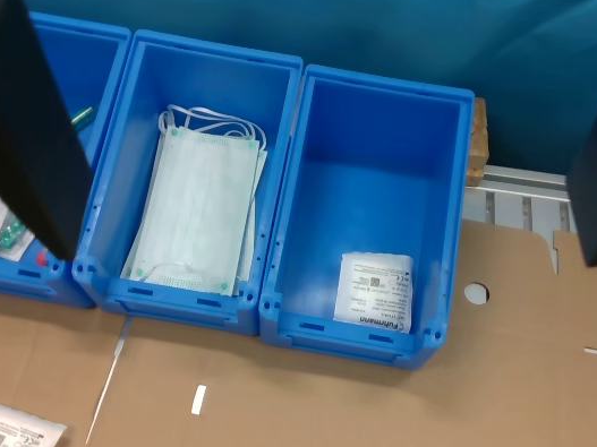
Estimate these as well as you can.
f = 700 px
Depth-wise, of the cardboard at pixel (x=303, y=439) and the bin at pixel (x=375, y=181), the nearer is the cardboard.
